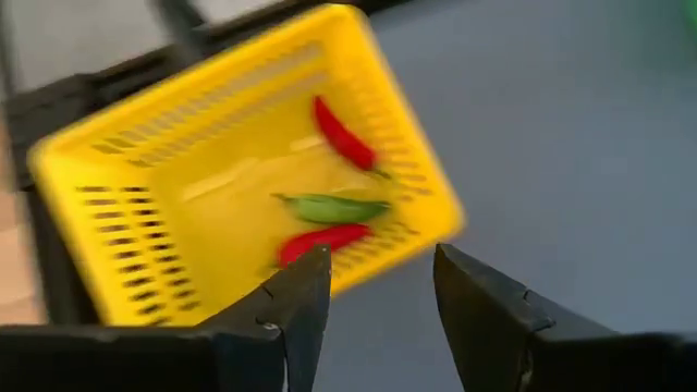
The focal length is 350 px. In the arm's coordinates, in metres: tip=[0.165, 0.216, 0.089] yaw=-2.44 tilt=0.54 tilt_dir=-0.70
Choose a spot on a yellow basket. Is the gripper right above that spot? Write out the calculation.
Yellow basket: pixel (140, 235)
Going straight down, the gripper lands at: (386, 261)
Offset right in the image ≈ -0.129 m
Offset up in the image ≈ 0.015 m
Image right, in the arm's axes = (cos(yaw), sin(yaw)) = (cos(-2.44), sin(-2.44)) = (-0.764, -0.645)
Image up, in the arm's axes = (-sin(yaw), cos(yaw)) = (0.645, -0.764)
Move = offset right * image right + offset up * image up = -0.129 * (-0.764, -0.645) + 0.015 * (0.645, -0.764) = (0.108, 0.072) m
Goal = tip + move = (0.165, 0.216) + (0.108, 0.072) = (0.273, 0.288) m
Length of the move = sqrt(0.108^2 + 0.072^2) = 0.130 m
Lined up (within 0.02 m)? 0.130 >= 0.02, so no
